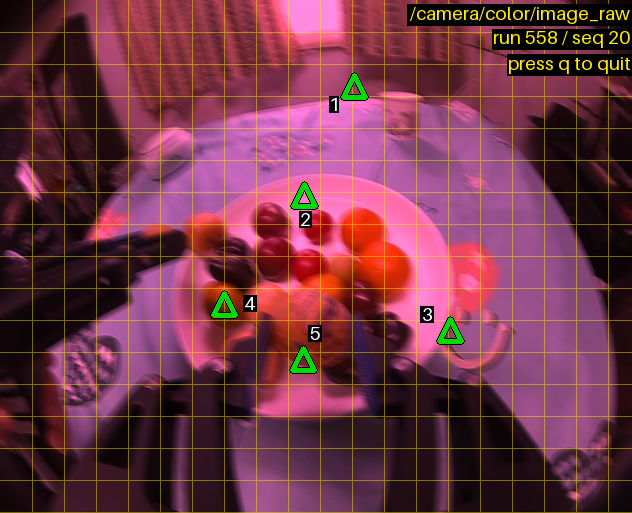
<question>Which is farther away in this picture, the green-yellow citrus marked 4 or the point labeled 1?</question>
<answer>The point labeled 1</answer>
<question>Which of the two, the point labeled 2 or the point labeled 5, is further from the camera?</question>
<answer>The point labeled 2</answer>
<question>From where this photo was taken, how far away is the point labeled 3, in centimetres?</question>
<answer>17.6 centimeters</answer>
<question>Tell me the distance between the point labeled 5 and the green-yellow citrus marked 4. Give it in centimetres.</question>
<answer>10.3 centimeters</answer>
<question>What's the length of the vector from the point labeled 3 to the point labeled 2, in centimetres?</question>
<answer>21.5 centimeters</answer>
